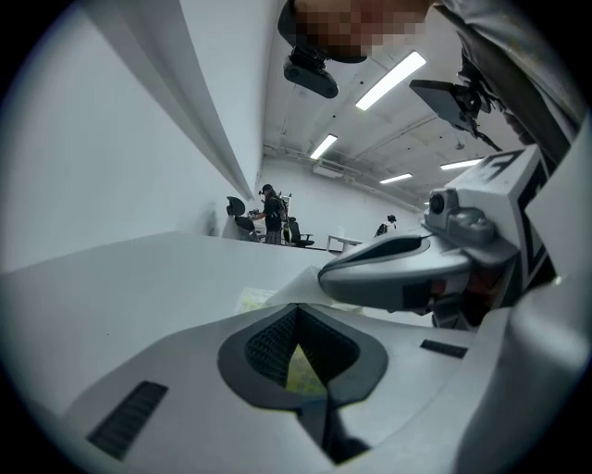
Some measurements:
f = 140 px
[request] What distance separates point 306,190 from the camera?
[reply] It's about 16.5 feet away.
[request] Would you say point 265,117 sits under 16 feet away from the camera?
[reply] Yes.
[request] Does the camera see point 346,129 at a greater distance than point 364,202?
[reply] No.
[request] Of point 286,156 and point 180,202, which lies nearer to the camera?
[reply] Point 180,202 is the nearer one.
